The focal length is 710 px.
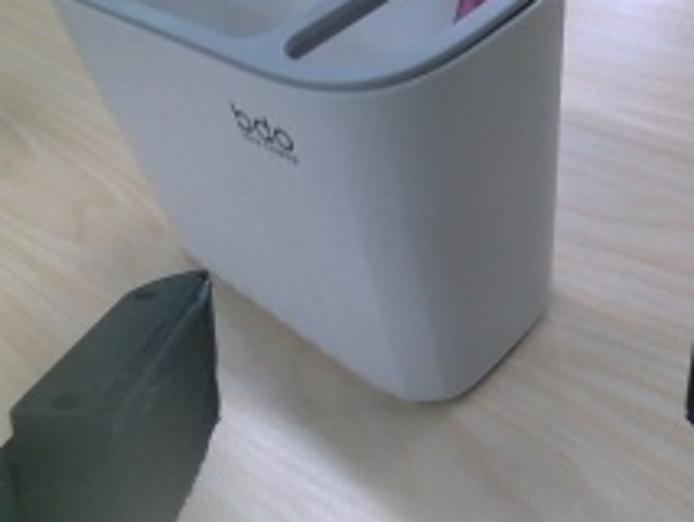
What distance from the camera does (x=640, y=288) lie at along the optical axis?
0.745 ft

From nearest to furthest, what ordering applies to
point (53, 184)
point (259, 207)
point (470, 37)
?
point (470, 37) → point (259, 207) → point (53, 184)

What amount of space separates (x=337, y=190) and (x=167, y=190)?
0.108 meters

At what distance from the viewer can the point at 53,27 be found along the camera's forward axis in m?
0.479

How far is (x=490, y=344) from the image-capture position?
203 millimetres

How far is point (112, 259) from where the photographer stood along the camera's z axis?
29.2cm

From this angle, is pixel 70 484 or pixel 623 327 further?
pixel 623 327

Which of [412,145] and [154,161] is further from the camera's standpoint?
[154,161]

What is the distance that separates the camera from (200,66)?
0.160 meters

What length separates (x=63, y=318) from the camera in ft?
0.893

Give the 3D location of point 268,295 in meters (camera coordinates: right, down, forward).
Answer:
(-0.025, 0.011, 0.234)

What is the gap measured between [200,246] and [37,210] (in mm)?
114

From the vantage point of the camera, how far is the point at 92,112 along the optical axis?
15.18 inches

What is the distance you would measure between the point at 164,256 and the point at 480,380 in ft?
0.460

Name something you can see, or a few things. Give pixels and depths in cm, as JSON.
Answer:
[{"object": "holder", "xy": [356, 154], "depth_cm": 14.3}]

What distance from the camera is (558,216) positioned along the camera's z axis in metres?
0.259

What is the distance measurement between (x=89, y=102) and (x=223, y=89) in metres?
0.265

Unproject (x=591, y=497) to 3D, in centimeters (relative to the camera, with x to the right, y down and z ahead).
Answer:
(6.4, 6.2, 18.0)
